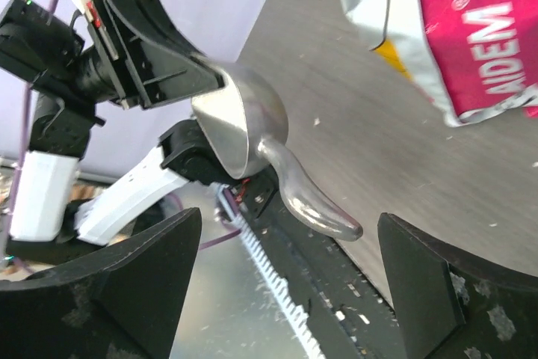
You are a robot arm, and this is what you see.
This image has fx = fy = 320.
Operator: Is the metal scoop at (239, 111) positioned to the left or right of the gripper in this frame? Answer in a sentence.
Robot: Horizontally, the metal scoop at (239, 111) is offset from the gripper to the left.
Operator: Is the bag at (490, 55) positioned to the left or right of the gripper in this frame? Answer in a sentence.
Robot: Horizontally, the bag at (490, 55) is offset from the gripper to the right.
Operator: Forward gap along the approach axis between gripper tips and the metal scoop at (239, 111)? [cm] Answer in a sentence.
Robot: Depth-wise, along the approach, the metal scoop at (239, 111) lies in front of the fingers by 9 centimeters.
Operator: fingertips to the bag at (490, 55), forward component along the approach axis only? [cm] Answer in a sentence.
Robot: Moving straight along its axis, the tool tip reaches the level of the bag at (490, 55) after 11 centimeters.
